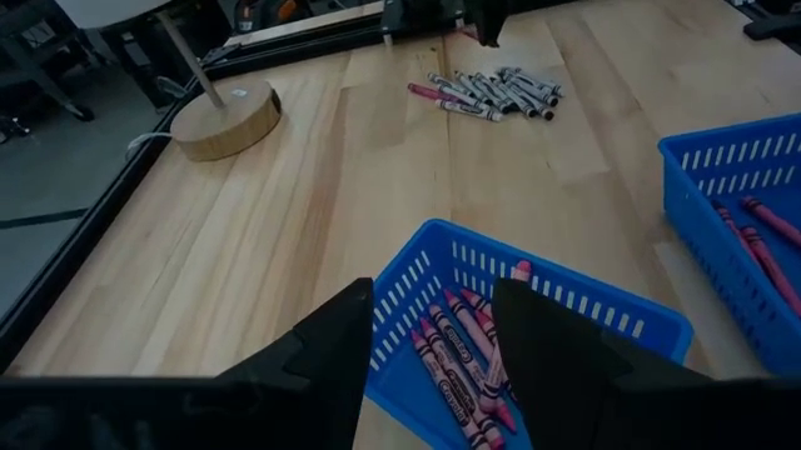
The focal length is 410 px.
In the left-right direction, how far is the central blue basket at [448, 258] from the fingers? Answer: 2.0 cm to the right
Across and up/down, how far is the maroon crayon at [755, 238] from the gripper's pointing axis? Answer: 21.4 cm to the right / 3.7 cm down
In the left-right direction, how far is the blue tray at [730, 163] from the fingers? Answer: 21.1 cm to the right
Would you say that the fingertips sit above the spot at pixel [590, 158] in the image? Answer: no
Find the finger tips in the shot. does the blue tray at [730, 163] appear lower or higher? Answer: higher
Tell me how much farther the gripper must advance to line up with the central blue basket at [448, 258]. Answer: around 15.2 cm
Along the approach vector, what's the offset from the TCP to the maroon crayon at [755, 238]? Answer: around 14.2 cm
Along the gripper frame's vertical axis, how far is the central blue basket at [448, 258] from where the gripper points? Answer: 5.6 cm down
